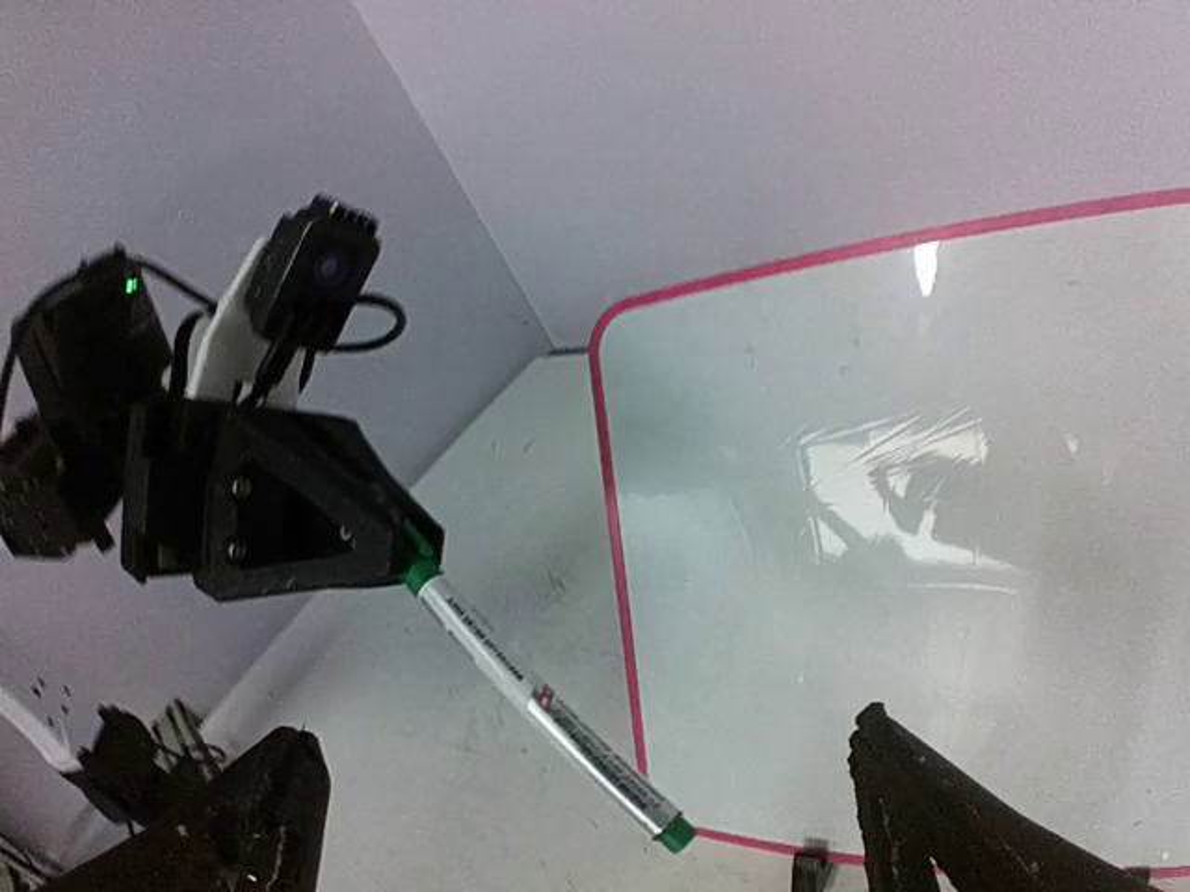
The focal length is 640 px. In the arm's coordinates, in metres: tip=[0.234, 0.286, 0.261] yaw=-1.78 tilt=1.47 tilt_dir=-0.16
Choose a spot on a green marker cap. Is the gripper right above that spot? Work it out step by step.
Green marker cap: pixel (679, 831)
Going straight down, the gripper lands: below the picture
Offset right in the picture ~ -0.007 m
Offset up in the picture ~ 0.015 m
Picture right, in the arm's axes = (cos(yaw), sin(yaw)) = (cos(-1.78), sin(-1.78)) = (-0.208, -0.978)
Picture up, in the arm's axes = (-sin(yaw), cos(yaw)) = (0.978, -0.208)
Move = offset right * picture right + offset up * picture up = -0.007 * (-0.208, -0.978) + 0.015 * (0.978, -0.208) = (0.016, 0.004) m
New position = tip + move = (0.234, 0.286) + (0.016, 0.004) = (0.250, 0.290) m
Length of the move = sqrt(0.016**2 + 0.004**2) = 0.016 m
Lined up (within 0.02 m)? 0.016 < 0.02, so yes
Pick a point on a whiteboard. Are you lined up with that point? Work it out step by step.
Whiteboard: pixel (899, 482)
Going straight down, the gripper lands: below the picture
Offset right in the picture ~ 0.092 m
Offset up in the picture ~ 0.136 m
Picture right, in the arm's axes = (cos(yaw), sin(yaw)) = (cos(-1.78), sin(-1.78)) = (-0.208, -0.978)
Picture up, in the arm's axes = (-sin(yaw), cos(yaw)) = (0.978, -0.208)
Move = offset right * picture right + offset up * picture up = 0.092 * (-0.208, -0.978) + 0.136 * (0.978, -0.208) = (0.114, -0.118) m
New position = tip + move = (0.234, 0.286) + (0.114, -0.118) = (0.348, 0.168) m
Length of the move = sqrt(0.114**2 + (-0.118)**2) = 0.164 m
Lined up (within 0.02 m)? 0.164 >= 0.02, so no
